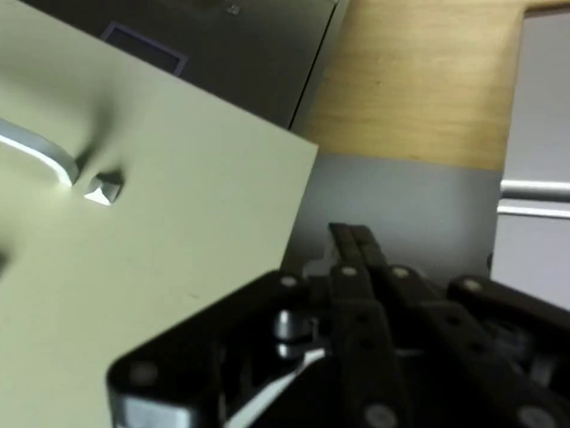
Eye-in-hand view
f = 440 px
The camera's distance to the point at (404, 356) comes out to 9.8 centimeters.
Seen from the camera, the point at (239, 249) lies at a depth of 26.8 centimeters.
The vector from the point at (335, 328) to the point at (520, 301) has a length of 5.4 centimeters.
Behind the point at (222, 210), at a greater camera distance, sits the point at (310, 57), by 18.6 centimeters.
